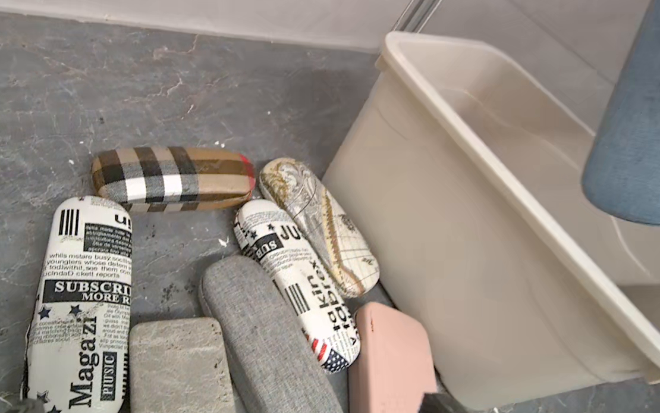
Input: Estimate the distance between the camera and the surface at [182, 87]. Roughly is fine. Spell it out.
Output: forty-seven centimetres
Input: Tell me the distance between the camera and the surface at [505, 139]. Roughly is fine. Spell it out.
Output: fifty-three centimetres
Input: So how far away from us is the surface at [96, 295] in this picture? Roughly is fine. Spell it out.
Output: twenty-five centimetres
